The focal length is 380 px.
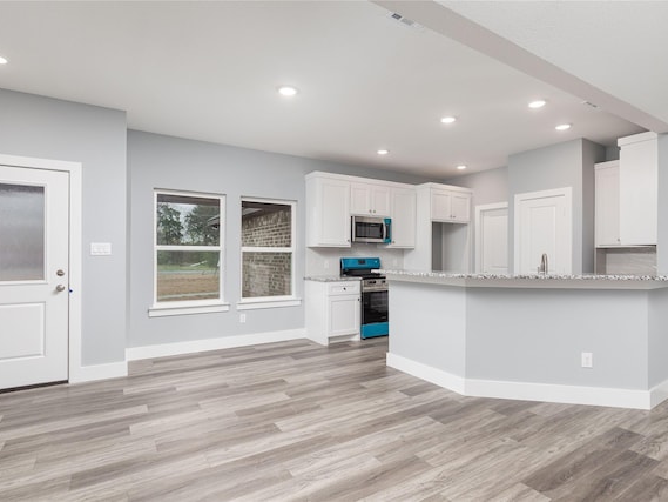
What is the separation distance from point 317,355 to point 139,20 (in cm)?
355

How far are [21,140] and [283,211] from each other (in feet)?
9.57

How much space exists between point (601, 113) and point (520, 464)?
334 cm

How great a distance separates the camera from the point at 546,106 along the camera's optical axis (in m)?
3.50

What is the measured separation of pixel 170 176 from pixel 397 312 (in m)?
3.09

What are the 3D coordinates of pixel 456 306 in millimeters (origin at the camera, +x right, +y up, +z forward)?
(1064, -479, 3267)

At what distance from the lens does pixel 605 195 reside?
4.42 meters

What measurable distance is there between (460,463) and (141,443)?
1969mm

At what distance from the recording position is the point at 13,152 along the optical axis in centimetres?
342

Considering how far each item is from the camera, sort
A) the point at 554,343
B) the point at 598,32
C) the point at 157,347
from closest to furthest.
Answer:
the point at 598,32 < the point at 554,343 < the point at 157,347

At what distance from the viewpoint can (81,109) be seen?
367cm

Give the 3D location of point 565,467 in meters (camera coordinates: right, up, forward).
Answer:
(1.29, -1.21, 2.08)

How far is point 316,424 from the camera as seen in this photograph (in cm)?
267

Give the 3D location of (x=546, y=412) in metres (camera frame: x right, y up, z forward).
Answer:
(1.60, -1.21, 2.80)

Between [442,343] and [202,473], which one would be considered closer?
[202,473]

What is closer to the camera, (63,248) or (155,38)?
(155,38)

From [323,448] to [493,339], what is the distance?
168 centimetres

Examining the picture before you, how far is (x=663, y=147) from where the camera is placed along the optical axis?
3223 mm

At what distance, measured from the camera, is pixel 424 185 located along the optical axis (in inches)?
237

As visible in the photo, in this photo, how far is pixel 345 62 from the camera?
281 centimetres

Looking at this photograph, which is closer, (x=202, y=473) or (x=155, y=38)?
(x=202, y=473)

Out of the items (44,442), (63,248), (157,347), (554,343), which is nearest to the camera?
(44,442)

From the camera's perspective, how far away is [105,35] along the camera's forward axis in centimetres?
254
